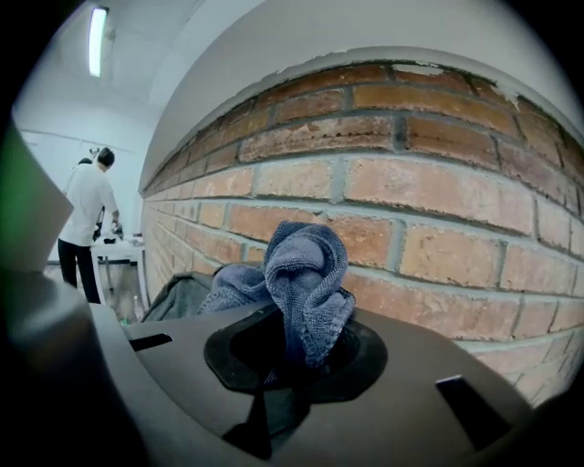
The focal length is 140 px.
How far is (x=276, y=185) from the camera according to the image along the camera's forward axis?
0.17m

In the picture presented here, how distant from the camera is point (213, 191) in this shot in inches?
9.75

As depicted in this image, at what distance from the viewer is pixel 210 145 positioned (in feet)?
0.92

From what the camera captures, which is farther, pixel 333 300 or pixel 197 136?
pixel 197 136

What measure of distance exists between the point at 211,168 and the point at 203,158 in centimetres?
7.4

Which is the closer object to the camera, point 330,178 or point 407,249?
point 407,249

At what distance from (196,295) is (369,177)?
237 millimetres

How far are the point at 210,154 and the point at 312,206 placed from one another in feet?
1.00

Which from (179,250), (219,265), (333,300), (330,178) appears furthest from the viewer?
(179,250)

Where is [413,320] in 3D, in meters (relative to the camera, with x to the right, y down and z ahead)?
(0.108, 0.083, 0.093)

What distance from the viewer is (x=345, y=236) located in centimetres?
13.0

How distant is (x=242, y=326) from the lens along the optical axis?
0.208ft

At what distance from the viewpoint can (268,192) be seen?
17.7cm

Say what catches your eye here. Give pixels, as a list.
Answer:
- person (88, 227)

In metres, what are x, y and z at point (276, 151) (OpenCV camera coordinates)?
(-0.031, -0.111, 0.175)

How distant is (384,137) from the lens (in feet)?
0.37

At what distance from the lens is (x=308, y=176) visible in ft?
0.49

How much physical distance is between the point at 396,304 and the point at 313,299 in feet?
0.29
